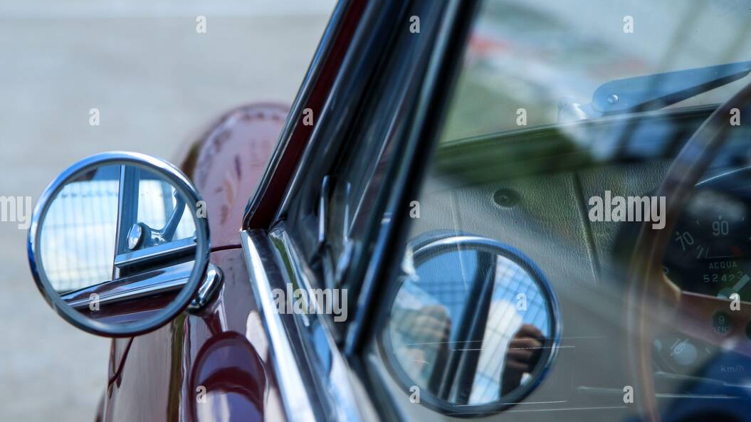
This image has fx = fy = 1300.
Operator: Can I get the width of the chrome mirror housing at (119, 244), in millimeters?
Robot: approx. 115 millimeters
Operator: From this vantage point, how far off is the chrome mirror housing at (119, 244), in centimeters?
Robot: approx. 82.2 centimeters
